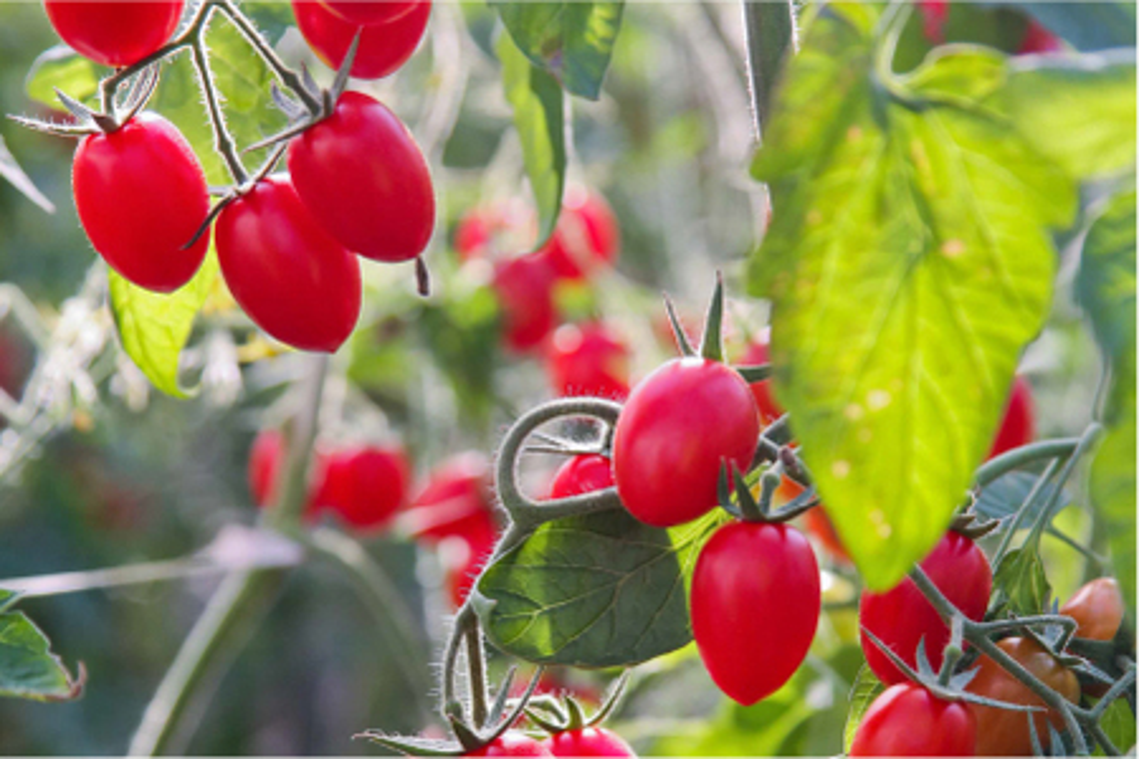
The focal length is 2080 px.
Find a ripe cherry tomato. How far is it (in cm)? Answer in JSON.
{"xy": [755, 605], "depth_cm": 40.1}
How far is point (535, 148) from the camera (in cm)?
49.3
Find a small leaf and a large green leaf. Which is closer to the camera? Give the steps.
Small leaf: pixel (537, 130), depth ≈ 49.2 cm
Large green leaf: pixel (591, 593), depth ≈ 43.4 cm
Compare the depths: 43.4 < 49.2
Answer: large green leaf
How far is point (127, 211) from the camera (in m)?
0.433
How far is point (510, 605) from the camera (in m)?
0.427
